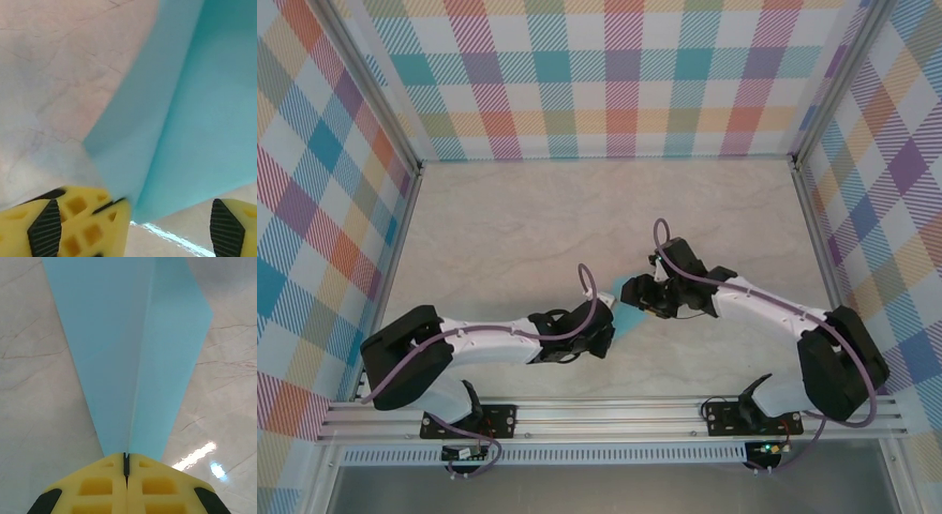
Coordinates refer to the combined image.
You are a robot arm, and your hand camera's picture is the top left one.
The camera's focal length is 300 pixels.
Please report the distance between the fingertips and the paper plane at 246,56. 9.0 cm.
